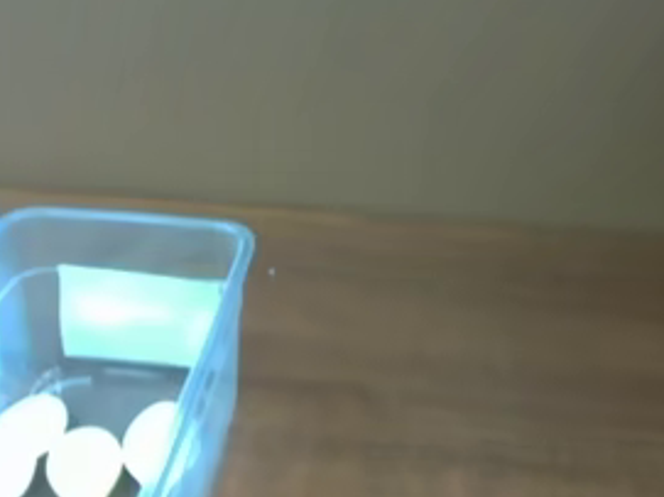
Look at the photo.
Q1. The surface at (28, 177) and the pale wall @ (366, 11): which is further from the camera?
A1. The surface at (28, 177).

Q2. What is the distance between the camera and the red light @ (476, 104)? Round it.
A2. There isn't a red light in this view.

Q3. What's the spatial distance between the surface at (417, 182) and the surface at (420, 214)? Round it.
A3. 1 in.

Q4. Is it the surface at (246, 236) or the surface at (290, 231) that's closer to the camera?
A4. The surface at (246, 236).

